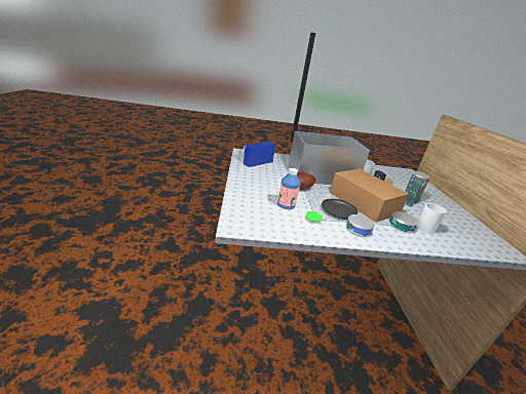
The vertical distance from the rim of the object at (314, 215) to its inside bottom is 0.4 in.
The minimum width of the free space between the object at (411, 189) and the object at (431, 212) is 4.8 in.
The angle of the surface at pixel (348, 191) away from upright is 0 deg.
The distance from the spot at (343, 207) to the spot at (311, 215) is 6.2 in.
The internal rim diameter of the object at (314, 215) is 2.2 in.
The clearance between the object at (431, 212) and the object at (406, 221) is 0.8 in.
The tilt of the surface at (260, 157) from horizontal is 90 deg.
